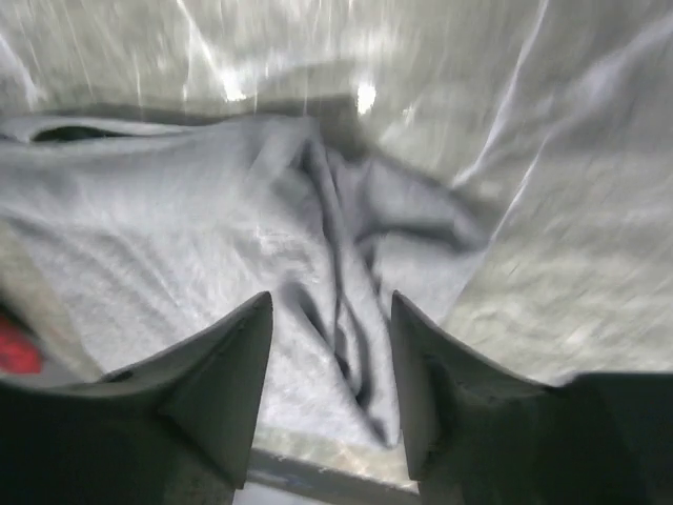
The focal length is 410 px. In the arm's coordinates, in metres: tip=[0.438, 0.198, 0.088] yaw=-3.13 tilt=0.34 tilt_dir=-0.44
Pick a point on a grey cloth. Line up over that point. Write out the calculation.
Grey cloth: pixel (153, 226)
Spot straight below the gripper: (378, 196)
Gap right in the image ≈ -0.109 m
Gap up in the image ≈ -0.017 m
Image right, in the arm's axes = (cos(yaw), sin(yaw)) = (cos(-3.13), sin(-3.13)) = (-1.000, -0.012)
Image up, in the arm's axes = (-sin(yaw), cos(yaw)) = (0.012, -1.000)
Move = gap right × image right + gap up × image up = -0.109 × (-1.000, -0.012) + (-0.017) × (0.012, -1.000) = (0.109, 0.018) m
New position = tip + move = (0.438, 0.198) + (0.109, 0.018) = (0.547, 0.216) m
Distance to move = √(0.109² + 0.018²) = 0.110 m
Lined up before moving (within 0.02 m)? 0.110 ≥ 0.02, so no
